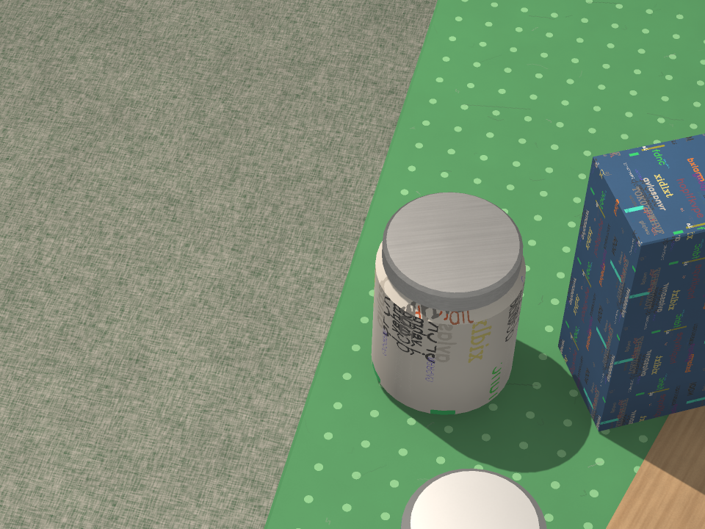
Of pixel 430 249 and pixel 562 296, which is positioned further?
pixel 562 296

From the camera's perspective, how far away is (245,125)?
2.31 meters

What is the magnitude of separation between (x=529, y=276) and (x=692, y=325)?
0.489 feet

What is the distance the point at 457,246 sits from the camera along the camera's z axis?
86.7 cm

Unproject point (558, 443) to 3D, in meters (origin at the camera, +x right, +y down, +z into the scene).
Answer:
(0.115, 0.099, 0.916)

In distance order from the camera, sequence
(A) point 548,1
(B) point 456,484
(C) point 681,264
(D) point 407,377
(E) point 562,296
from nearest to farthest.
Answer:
(B) point 456,484 < (C) point 681,264 < (D) point 407,377 < (E) point 562,296 < (A) point 548,1

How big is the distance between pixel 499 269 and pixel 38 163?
1488 mm

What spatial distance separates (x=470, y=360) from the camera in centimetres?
88.4

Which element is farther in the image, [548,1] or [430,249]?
[548,1]

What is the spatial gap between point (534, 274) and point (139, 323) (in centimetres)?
114.3

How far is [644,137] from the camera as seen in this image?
107.4 cm

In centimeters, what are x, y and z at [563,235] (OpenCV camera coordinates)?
(13.0, -1.8, 101.7)

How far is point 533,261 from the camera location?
1.00 meters

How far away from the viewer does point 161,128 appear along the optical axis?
229.7 centimetres

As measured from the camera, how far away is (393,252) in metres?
0.86

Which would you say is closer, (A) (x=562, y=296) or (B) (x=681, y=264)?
(B) (x=681, y=264)

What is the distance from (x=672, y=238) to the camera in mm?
803

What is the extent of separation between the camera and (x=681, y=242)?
0.81m

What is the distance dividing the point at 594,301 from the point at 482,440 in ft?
0.34

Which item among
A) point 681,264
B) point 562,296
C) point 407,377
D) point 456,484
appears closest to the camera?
point 456,484

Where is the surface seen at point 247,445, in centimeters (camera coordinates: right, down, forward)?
(-12.4, 21.5, 195.5)

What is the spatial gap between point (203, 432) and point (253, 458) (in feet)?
0.23
